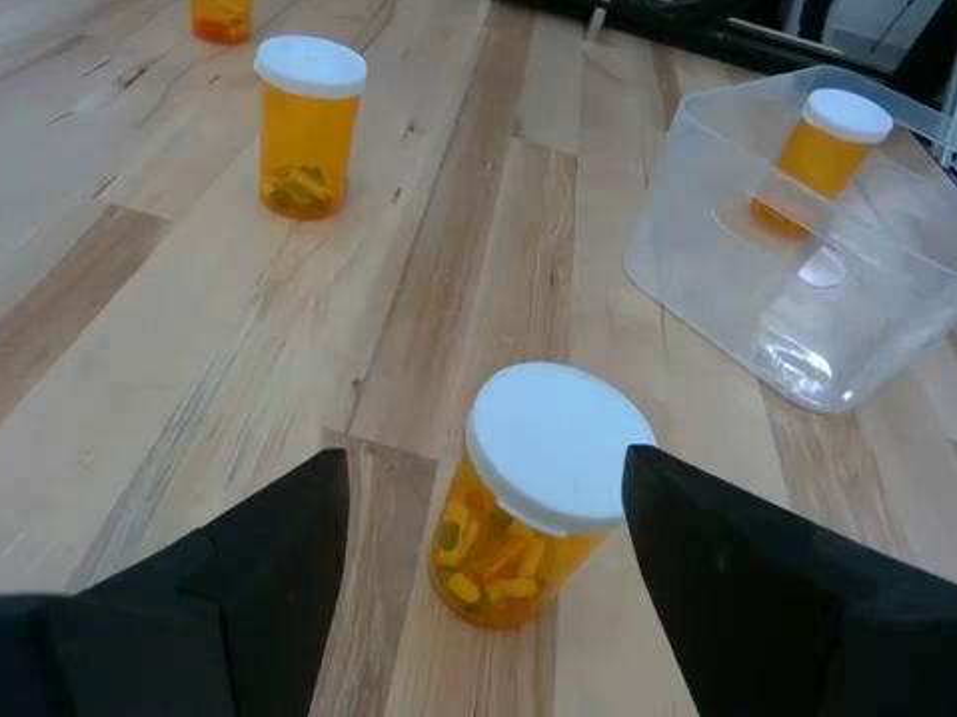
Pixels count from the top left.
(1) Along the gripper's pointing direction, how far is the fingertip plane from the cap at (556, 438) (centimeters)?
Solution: Roughly 4.1 centimeters ahead of the tips.
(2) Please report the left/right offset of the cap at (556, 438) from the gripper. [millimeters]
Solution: Roughly 18 millimeters right.
